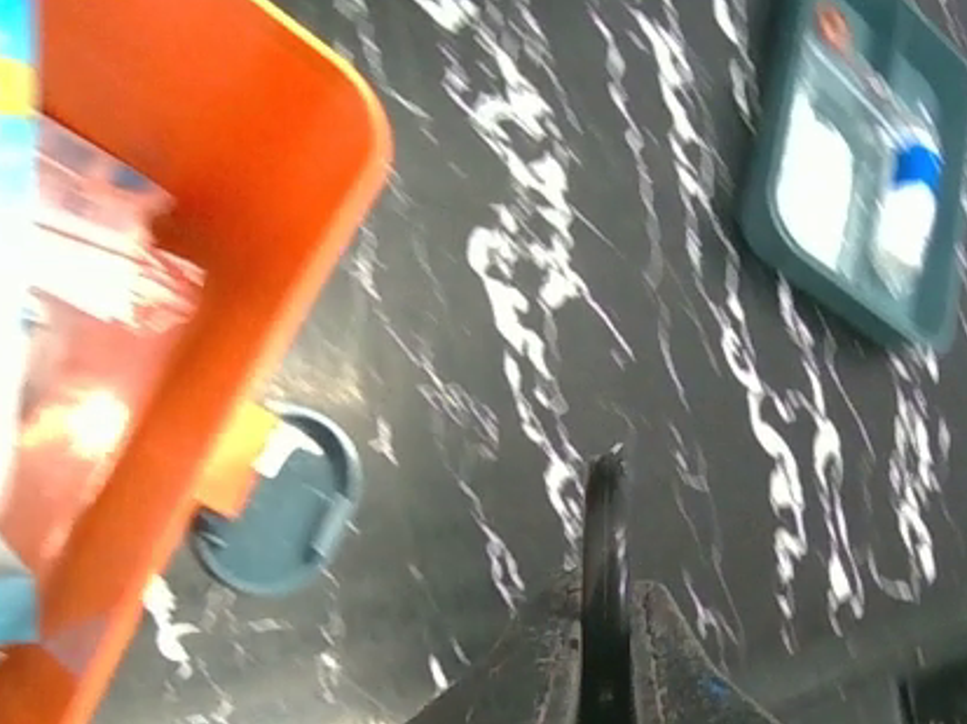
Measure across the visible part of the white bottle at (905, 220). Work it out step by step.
Actual span ≈ 9.3 cm
Endpoints: (889, 287), (926, 139)
Span in pixels = √((926 − 889)² + (287 − 139)²) = 153 px
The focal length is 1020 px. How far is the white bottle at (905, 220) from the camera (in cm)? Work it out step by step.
Distance = focal length × actual span / span in pixels = 1020 × 9.3 / 153 = 62.0 cm
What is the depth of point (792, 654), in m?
0.519
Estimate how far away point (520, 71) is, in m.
0.460
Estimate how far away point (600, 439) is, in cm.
46.0
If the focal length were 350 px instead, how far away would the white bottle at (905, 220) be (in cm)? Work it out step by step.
Distance = focal length × actual span / span in pixels = 350 × 9.3 / 153 = 21.3 cm
